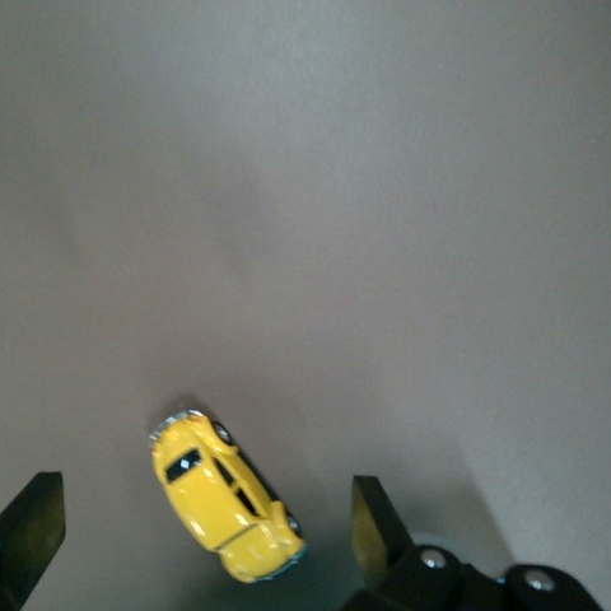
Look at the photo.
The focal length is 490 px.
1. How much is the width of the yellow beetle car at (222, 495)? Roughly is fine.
49mm
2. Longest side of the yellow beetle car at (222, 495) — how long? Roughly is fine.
107mm
